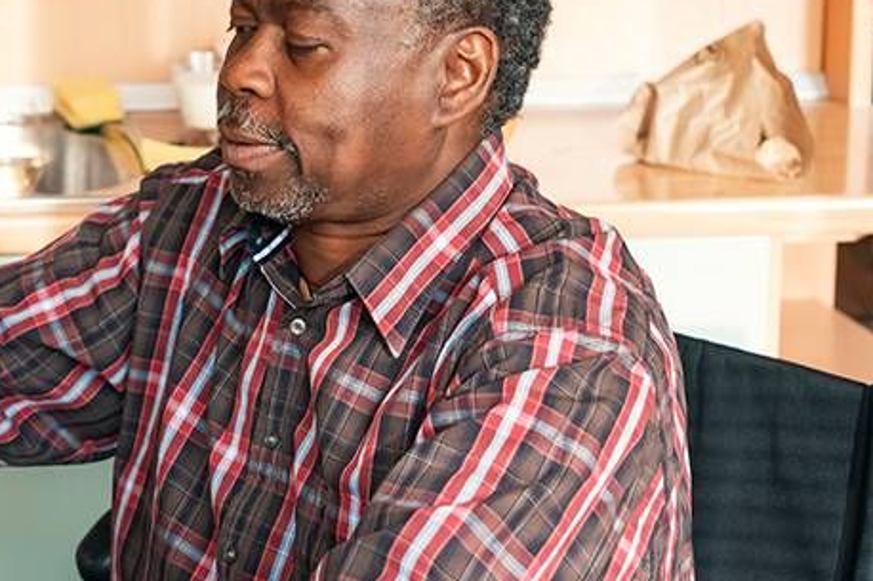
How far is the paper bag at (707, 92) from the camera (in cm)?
285.5
